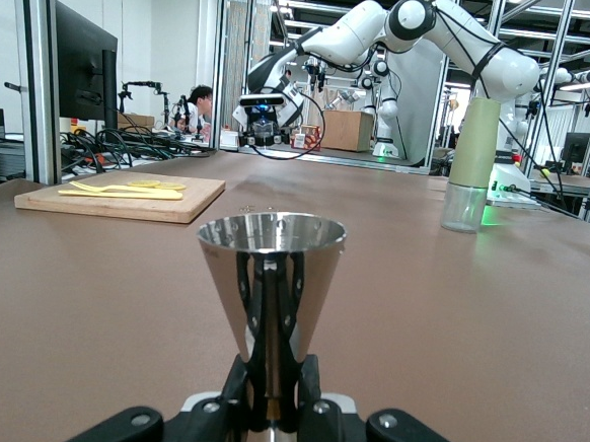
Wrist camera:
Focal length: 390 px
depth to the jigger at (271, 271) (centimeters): 11.1
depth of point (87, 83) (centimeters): 128.0
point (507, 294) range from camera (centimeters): 42.0
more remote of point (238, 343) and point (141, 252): point (141, 252)
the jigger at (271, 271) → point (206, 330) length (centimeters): 19.2
